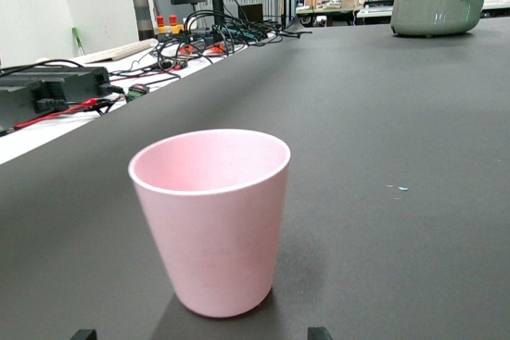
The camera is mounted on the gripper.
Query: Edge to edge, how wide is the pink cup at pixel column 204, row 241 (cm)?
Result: 6.4 cm
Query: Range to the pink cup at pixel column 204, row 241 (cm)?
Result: 15.5 cm
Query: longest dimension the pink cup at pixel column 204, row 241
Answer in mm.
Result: 98 mm
